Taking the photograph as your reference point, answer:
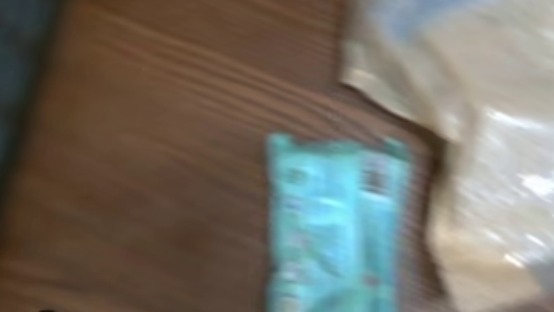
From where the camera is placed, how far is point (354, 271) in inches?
11.42

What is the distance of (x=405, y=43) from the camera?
0.288 metres

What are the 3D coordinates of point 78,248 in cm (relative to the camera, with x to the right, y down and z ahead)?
(-11.9, 5.6, 32.8)

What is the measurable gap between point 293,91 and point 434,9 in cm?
9.6

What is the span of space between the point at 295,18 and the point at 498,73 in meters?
0.130

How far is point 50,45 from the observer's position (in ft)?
1.135

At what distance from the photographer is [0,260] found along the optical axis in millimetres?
330

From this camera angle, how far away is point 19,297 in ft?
1.072

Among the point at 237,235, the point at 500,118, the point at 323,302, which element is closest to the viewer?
the point at 500,118

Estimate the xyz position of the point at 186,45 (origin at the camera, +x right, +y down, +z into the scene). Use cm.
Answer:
(-5.7, -7.0, 34.1)

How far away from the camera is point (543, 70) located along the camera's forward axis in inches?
10.79

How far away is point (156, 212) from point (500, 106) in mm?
204

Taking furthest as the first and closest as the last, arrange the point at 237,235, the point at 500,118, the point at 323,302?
the point at 237,235
the point at 323,302
the point at 500,118

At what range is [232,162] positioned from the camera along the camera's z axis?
1.081 ft

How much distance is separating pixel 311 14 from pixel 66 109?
164mm

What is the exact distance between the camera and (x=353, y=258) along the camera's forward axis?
29.2cm

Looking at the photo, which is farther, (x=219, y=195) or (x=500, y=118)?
(x=219, y=195)

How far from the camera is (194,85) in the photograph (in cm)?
33.7

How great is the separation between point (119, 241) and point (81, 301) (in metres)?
0.041

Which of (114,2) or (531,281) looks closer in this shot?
(531,281)

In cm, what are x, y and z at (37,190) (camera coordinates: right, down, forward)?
(-14.6, 2.1, 33.5)

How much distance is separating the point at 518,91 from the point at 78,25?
0.267 m

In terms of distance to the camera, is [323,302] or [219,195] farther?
[219,195]
